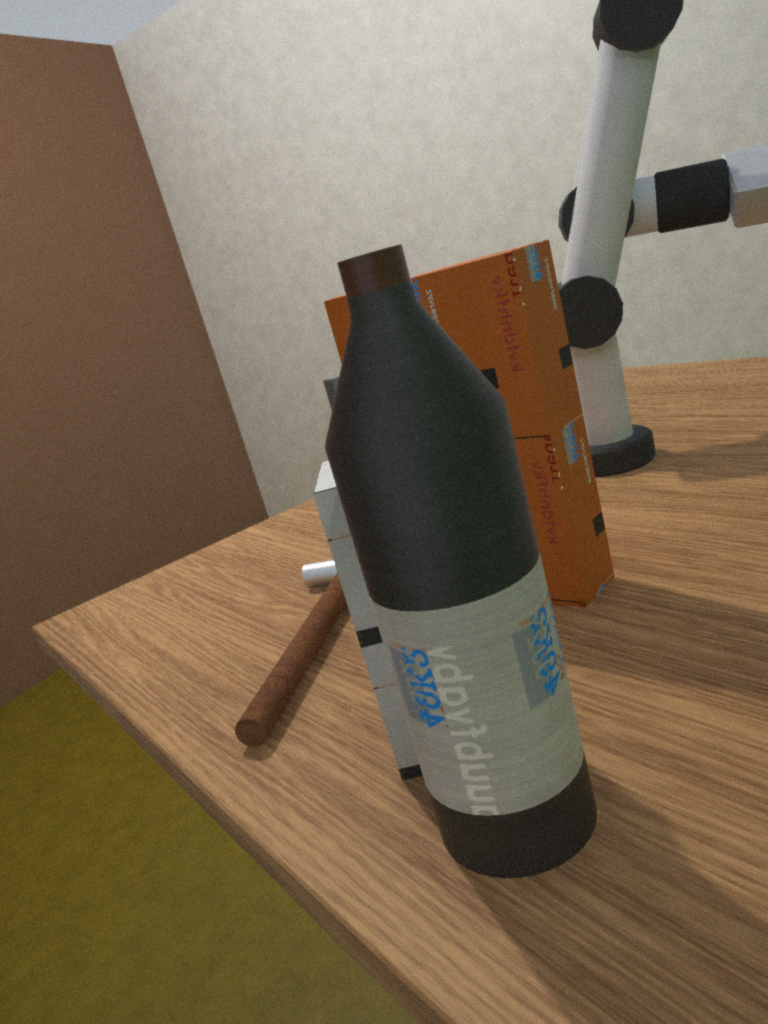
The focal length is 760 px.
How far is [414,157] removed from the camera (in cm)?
306.4

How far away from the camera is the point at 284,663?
632 millimetres

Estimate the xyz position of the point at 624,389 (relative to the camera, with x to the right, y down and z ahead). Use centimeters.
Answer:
(29.4, -15.0, 93.3)

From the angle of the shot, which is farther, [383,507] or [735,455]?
[735,455]

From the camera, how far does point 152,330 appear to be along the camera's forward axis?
145.93 inches

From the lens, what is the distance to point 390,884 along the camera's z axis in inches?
16.06

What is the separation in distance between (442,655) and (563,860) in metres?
0.13

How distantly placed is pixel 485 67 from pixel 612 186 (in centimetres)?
233.0

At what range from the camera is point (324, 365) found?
369.3 centimetres

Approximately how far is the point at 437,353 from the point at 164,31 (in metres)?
3.87

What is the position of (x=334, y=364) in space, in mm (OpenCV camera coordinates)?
(-237, -706, 3661)

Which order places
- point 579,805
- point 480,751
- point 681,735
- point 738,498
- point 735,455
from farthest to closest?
point 735,455 > point 738,498 > point 681,735 > point 579,805 > point 480,751

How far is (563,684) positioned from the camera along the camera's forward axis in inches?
15.05

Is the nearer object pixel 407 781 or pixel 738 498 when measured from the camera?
pixel 407 781

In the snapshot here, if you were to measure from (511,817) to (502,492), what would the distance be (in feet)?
0.54

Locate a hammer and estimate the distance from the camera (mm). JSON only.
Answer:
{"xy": [294, 656], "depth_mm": 643}

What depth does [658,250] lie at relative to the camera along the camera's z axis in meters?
2.74

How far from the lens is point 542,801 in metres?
0.38
